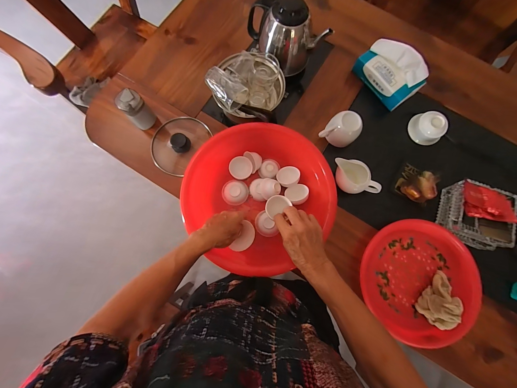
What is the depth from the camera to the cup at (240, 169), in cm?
52.6
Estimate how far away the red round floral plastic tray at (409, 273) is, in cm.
47.5
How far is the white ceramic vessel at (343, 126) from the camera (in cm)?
53.5
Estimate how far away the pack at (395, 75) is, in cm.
55.9
